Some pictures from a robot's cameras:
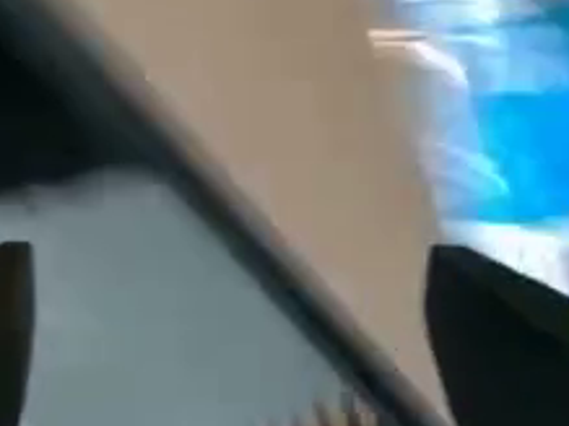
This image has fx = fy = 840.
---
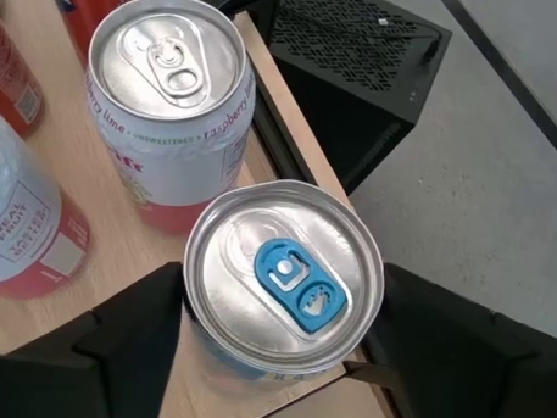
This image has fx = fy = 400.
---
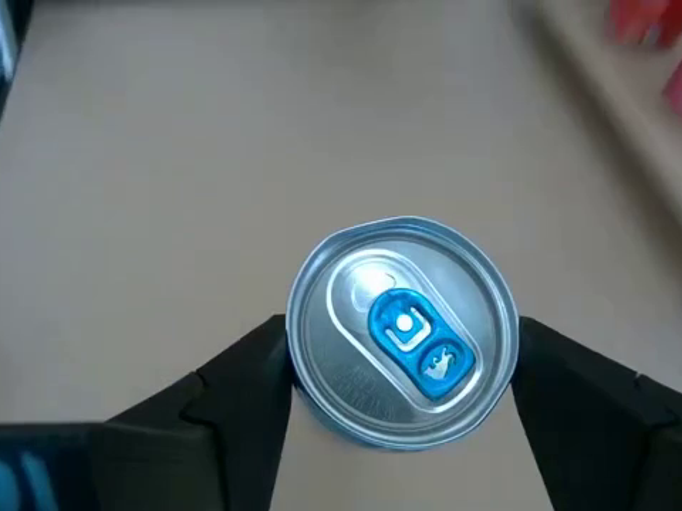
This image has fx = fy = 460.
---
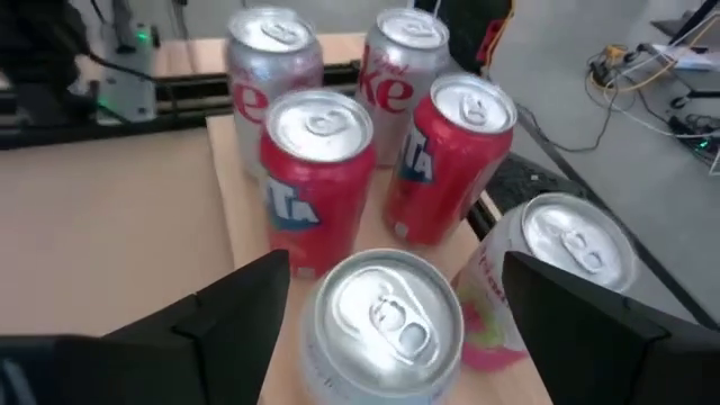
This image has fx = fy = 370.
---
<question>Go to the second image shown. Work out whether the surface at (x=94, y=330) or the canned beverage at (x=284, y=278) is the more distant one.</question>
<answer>the canned beverage at (x=284, y=278)</answer>
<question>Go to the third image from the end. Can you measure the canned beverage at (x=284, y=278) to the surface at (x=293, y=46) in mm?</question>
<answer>694mm</answer>
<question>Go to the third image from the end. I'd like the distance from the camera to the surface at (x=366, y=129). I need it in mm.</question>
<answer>765mm</answer>
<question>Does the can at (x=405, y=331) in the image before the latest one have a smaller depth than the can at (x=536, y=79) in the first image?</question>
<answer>yep</answer>
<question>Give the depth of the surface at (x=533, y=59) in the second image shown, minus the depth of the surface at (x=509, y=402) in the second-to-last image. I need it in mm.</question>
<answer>1417mm</answer>
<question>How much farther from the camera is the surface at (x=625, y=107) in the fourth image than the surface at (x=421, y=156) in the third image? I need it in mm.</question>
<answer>1936mm</answer>
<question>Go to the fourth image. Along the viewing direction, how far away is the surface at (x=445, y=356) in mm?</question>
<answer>124mm</answer>
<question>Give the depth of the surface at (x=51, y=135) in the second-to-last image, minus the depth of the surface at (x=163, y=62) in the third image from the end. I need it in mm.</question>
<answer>259mm</answer>
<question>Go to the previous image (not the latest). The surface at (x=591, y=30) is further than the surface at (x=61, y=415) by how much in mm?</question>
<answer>142mm</answer>
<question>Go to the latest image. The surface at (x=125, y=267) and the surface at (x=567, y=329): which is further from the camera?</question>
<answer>the surface at (x=125, y=267)</answer>
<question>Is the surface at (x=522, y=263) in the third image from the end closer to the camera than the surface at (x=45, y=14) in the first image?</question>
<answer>nope</answer>
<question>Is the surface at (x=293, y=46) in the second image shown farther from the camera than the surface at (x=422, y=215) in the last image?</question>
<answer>yep</answer>
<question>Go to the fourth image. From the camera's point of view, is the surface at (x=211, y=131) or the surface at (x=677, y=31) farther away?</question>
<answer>the surface at (x=677, y=31)</answer>
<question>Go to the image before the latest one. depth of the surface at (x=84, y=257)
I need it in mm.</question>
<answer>329mm</answer>
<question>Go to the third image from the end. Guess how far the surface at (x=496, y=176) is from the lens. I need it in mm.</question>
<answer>1433mm</answer>
